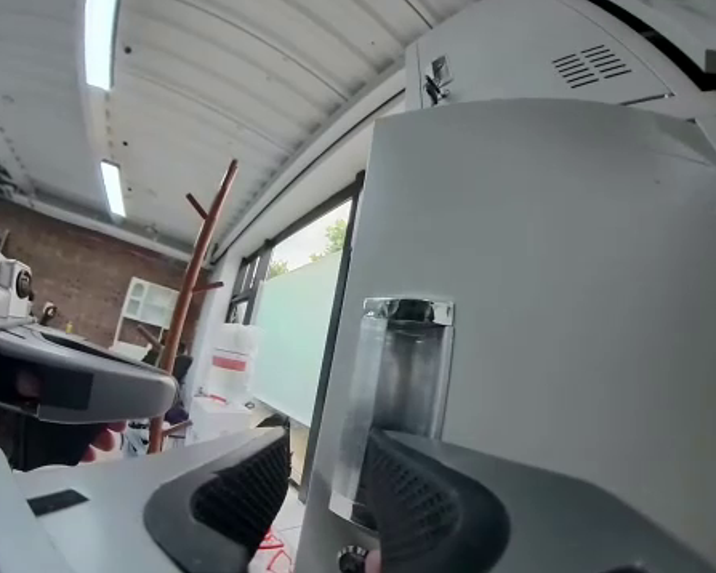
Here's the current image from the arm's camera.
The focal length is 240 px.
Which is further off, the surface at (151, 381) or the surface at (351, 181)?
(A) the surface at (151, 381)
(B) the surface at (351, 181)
(B)
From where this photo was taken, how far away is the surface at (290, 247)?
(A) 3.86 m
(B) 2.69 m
(B)
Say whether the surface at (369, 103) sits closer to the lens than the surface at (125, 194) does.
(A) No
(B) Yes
(B)
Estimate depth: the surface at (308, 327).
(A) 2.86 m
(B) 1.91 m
(B)
